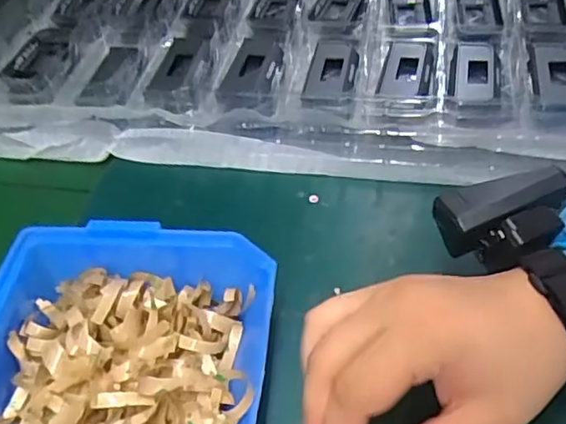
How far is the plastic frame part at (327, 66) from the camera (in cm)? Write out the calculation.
Opposite edges: (338, 39), (325, 101)
Physical size ~ 4.8 cm
Size in the image = sqrt((338 - 325)**2 + (101 - 39)**2) = 63 px
Focal length ~ 610 px
Distance = focal length * physical size / size in the image = 610 * 4.8 / 63 = 46.5 cm
